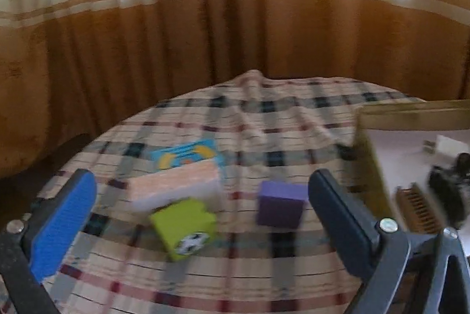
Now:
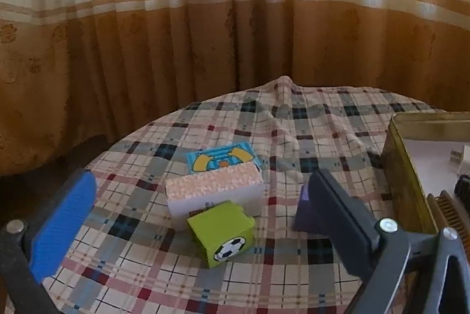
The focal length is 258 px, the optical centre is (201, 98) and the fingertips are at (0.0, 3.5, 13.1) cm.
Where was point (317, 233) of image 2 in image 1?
[282, 227]
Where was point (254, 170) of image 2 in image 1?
[214, 166]
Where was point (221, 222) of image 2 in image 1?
[182, 218]
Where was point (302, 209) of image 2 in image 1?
[266, 204]
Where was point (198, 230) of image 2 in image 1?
[161, 226]
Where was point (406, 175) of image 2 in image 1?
[375, 167]
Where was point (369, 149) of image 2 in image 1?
[338, 141]
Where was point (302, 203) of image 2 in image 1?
[266, 198]
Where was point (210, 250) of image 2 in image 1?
[172, 245]
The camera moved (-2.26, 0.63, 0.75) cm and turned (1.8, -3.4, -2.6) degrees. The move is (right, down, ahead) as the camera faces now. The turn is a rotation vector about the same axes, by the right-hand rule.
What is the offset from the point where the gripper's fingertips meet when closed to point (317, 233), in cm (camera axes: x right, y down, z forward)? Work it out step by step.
Match in image 1: (282, 227)
Lens distortion: too large to triangulate
Depth by eye ≈ 17.2 cm
Right of the camera ≈ 9.4 cm
Down from the camera ≈ 10.9 cm
Offset = (right, down, depth) - fingertips = (9.4, 10.9, 17.2) - (0.0, 3.5, 13.1) = (9.4, 7.4, 4.1) cm
Would closing now pinch that exact spot? no
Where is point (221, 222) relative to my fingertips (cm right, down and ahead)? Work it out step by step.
Match in image 1: (182, 218)
Lens distortion: too large to triangulate
Depth by eye ≈ 16.6 cm
Right of the camera ≈ 1.4 cm
Down from the camera ≈ 8.7 cm
Offset = (right, down, depth) - fingertips = (1.4, 8.7, 16.6) - (0.0, 3.5, 13.1) = (1.4, 5.2, 3.5) cm
Would closing now pinch that exact spot? no
